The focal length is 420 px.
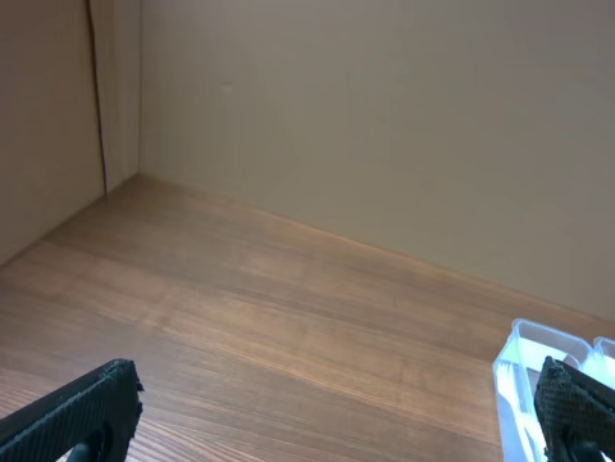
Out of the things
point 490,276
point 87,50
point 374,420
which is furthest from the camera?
point 490,276

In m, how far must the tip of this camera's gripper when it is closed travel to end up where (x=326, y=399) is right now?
0.522

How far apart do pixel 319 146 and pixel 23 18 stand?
18.50 inches

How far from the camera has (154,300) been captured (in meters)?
0.668

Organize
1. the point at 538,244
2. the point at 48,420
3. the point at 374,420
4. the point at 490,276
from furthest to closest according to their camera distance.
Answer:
the point at 490,276 → the point at 538,244 → the point at 374,420 → the point at 48,420

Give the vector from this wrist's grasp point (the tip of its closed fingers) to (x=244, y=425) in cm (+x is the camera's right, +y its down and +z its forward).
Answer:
(-8.5, 21.0, 43.3)

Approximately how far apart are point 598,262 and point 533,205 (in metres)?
0.187

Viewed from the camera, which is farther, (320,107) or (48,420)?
(320,107)

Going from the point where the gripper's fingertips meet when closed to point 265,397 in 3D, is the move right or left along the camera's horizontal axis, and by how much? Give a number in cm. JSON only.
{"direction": "left", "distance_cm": 6.2}

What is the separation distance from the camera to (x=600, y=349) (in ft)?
2.077

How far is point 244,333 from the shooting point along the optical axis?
0.646m

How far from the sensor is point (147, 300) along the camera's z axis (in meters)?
0.666

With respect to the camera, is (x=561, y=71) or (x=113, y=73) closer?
(x=561, y=71)

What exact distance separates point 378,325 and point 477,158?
34.2cm

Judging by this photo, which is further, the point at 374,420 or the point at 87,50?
the point at 87,50

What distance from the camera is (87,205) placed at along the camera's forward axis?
2.714 ft

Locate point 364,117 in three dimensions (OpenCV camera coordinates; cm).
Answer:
(10.2, -20.1, 73.1)

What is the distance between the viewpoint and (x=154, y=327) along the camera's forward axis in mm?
625

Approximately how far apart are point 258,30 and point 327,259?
0.431 m

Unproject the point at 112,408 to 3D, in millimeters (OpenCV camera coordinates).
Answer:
(-40, 36, 88)

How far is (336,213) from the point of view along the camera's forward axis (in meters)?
0.867

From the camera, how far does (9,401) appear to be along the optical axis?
1.663 feet

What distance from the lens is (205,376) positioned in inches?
22.68

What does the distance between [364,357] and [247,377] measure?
0.184 metres

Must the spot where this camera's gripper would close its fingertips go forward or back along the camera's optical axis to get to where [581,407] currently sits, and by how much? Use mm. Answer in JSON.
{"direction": "back", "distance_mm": 21}

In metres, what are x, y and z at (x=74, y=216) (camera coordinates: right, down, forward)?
(-0.426, -0.027, 0.796)

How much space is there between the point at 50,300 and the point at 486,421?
0.662 m
